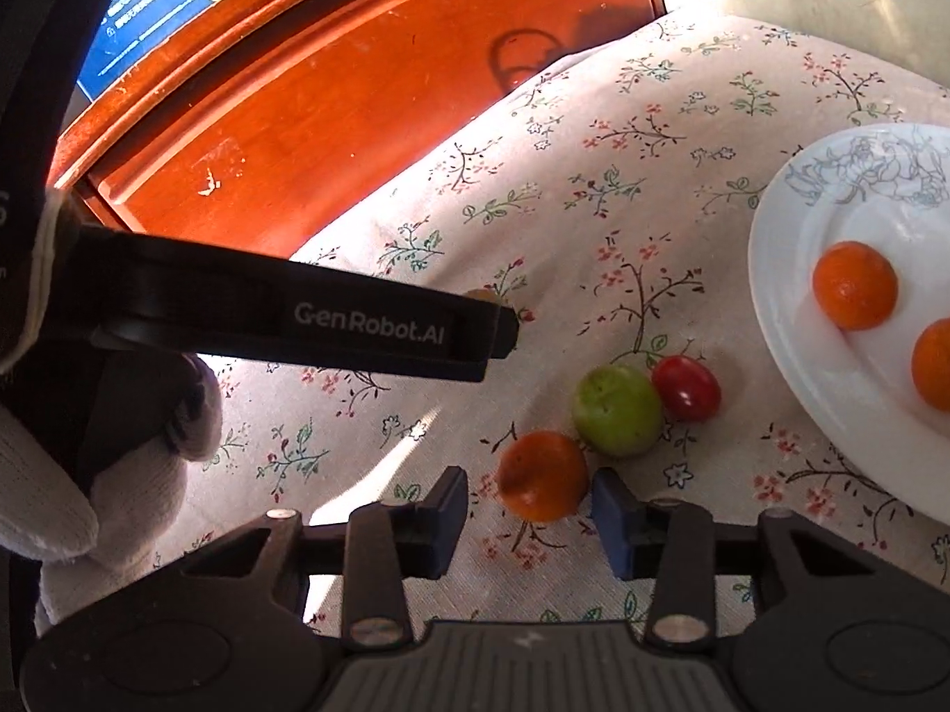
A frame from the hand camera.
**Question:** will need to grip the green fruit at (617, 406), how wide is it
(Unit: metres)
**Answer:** 0.028m

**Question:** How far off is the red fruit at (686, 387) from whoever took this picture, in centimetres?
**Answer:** 16.3cm

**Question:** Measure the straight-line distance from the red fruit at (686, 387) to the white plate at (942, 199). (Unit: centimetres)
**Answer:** 16.1cm

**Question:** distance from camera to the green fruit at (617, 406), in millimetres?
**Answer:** 155mm

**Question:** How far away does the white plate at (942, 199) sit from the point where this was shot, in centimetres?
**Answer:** 17.2cm

